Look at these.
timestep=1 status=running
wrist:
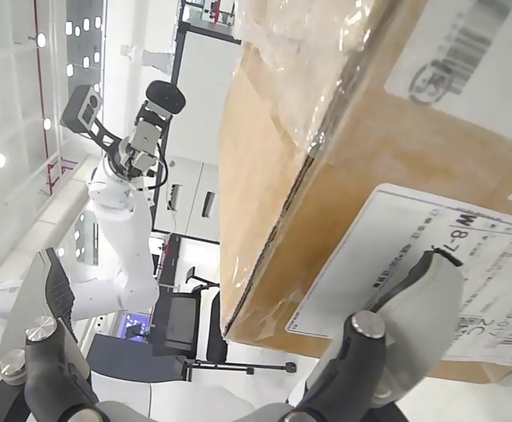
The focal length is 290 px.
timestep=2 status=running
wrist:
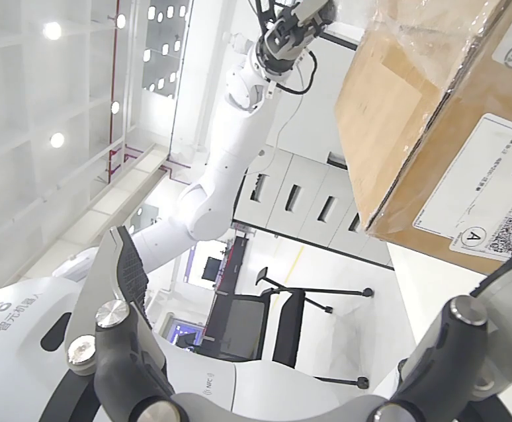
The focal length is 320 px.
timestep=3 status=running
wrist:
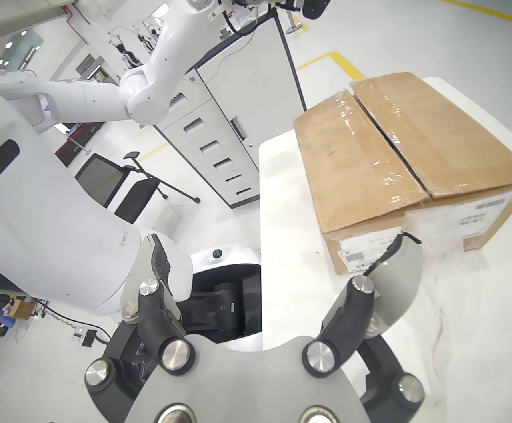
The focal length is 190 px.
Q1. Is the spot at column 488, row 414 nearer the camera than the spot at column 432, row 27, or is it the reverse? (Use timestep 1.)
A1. spot at column 432, row 27

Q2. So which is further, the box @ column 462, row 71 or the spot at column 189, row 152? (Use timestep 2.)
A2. spot at column 189, row 152

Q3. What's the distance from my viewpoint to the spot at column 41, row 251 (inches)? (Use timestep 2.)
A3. 187.4

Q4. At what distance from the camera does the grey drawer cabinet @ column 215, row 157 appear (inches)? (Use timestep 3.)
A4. 42.1

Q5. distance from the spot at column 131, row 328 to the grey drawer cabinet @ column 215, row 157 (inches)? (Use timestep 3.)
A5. 42.1

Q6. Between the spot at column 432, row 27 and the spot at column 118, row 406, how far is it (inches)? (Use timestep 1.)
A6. 4.5

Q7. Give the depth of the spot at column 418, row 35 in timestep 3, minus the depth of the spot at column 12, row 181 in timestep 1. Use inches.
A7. -104.9

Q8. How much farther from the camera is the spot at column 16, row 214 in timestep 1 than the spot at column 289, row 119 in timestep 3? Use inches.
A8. 131.8

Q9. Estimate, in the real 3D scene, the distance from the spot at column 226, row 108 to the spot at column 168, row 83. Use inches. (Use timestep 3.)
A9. 18.0

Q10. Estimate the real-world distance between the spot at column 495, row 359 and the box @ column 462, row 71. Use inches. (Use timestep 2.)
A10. 5.2

